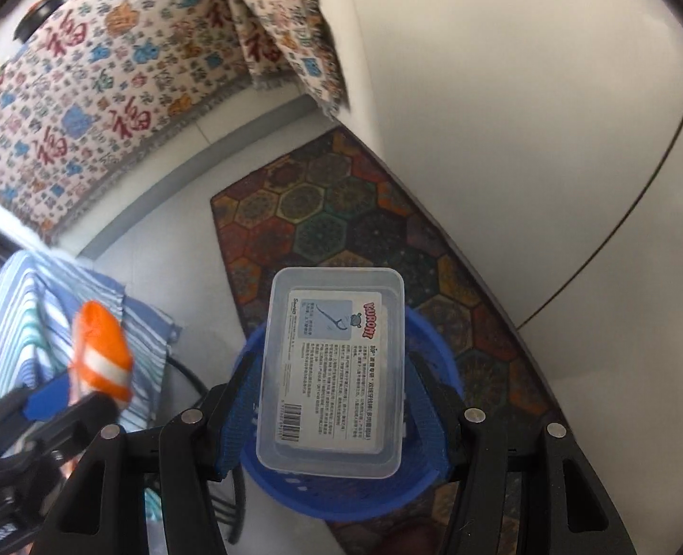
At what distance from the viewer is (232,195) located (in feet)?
2.67

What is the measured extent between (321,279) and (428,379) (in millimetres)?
54

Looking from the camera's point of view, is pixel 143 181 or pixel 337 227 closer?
pixel 337 227

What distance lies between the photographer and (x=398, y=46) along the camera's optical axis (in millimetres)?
282

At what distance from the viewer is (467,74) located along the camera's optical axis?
0.22 metres

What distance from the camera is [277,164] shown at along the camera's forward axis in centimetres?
82.6

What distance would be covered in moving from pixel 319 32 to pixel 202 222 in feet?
2.03

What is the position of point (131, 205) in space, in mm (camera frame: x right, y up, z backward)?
(-729, 258, -813)

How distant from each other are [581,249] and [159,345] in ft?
2.26

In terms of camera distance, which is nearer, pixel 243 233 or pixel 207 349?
pixel 207 349

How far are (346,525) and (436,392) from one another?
51.6cm

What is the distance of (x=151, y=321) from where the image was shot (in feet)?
1.72

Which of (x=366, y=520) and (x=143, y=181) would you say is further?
(x=143, y=181)

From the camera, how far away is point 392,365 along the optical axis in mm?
98

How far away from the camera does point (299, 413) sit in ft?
0.31

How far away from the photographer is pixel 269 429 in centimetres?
9.7

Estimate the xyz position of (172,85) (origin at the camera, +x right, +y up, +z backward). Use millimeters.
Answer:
(-444, 518, -565)
